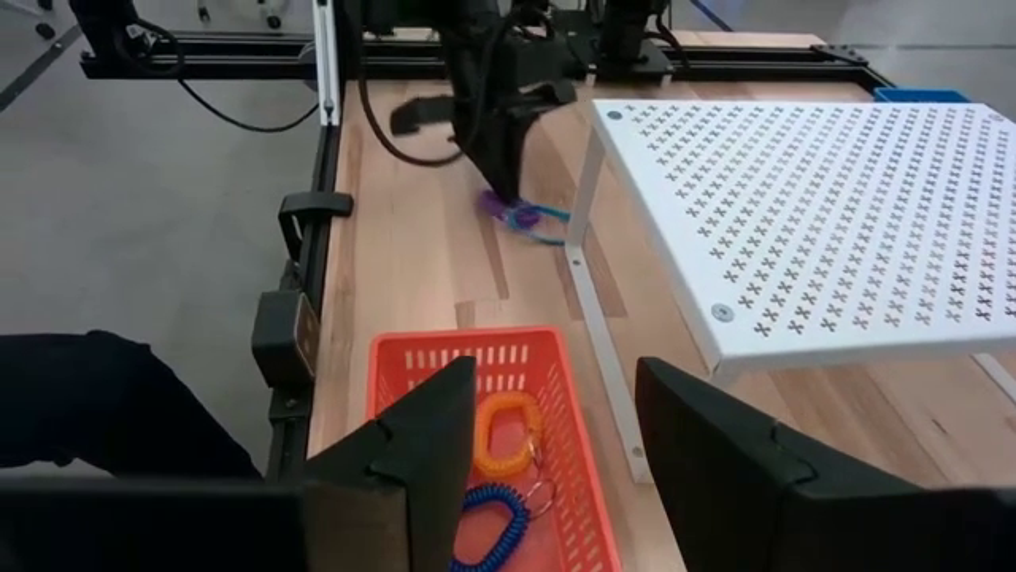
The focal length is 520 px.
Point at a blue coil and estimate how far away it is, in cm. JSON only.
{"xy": [488, 493], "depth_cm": 28.9}
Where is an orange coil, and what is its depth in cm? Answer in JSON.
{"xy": [510, 466], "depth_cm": 29.9}
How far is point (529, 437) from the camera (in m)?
0.31
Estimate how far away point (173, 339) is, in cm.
139.7
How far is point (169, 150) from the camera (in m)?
1.99
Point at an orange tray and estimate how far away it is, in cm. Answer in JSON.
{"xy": [519, 355], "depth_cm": 32.0}
